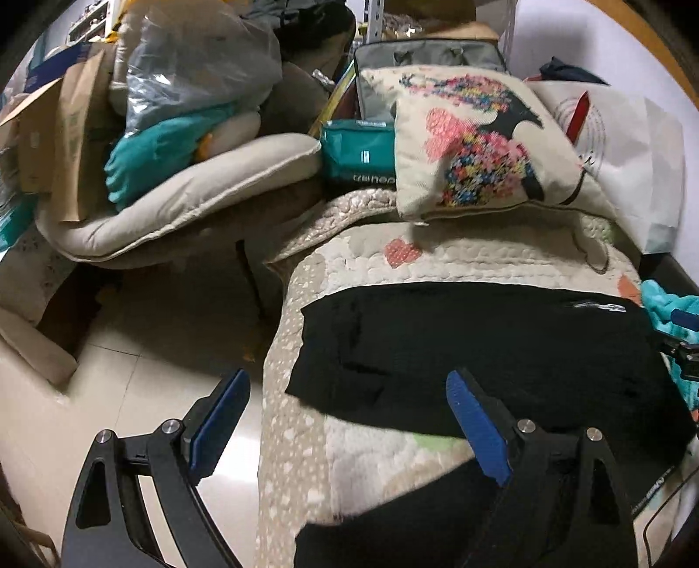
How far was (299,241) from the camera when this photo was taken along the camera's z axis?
34.1 cm

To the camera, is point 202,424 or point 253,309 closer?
point 202,424

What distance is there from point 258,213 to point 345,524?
0.343m

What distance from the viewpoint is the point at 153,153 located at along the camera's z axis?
10.46 inches

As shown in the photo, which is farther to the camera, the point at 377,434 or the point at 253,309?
the point at 253,309

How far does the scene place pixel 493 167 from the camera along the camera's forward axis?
10.17 inches

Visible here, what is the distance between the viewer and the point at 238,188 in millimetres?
282

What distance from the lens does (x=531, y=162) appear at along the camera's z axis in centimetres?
25.1

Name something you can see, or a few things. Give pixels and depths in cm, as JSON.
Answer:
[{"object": "cluttered beige chair", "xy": [175, 197], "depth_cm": 27.6}, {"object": "patterned pillow", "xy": [476, 144], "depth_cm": 25.6}, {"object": "quilted bed cover", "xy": [459, 262], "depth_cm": 30.5}]

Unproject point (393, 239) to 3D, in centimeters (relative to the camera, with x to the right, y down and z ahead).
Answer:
(5.6, -6.7, 32.2)

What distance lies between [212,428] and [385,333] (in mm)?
181

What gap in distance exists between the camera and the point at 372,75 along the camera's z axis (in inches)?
14.68

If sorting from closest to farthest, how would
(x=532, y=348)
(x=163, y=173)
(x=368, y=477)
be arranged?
1. (x=368, y=477)
2. (x=532, y=348)
3. (x=163, y=173)

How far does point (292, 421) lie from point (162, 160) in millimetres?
378

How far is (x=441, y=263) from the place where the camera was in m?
0.303

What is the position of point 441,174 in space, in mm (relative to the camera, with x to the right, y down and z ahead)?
(105, -135, 269)

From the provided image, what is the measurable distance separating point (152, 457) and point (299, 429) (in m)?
0.167

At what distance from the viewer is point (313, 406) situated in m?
0.204
